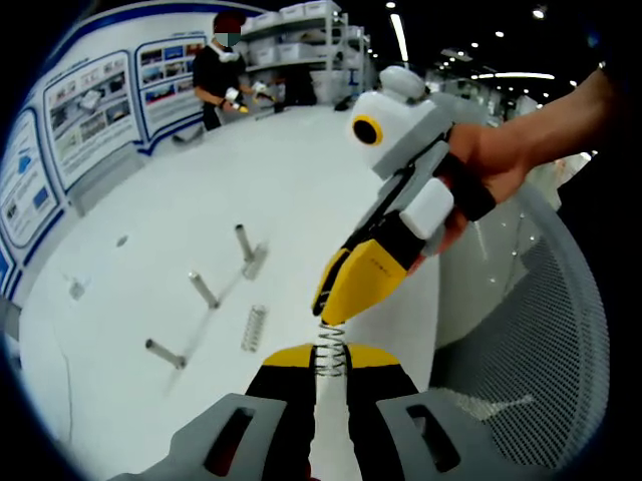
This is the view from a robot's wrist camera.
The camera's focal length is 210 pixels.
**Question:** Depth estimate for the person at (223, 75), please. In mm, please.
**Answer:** About 910 millimetres

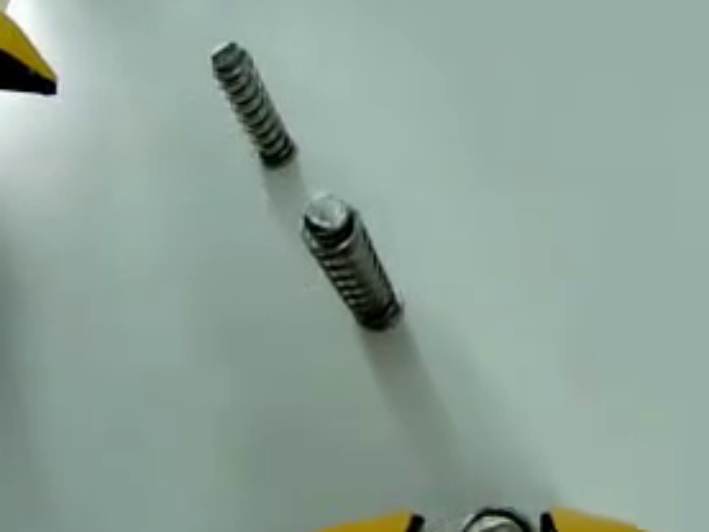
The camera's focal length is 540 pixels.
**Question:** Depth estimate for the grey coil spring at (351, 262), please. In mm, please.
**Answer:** About 137 millimetres

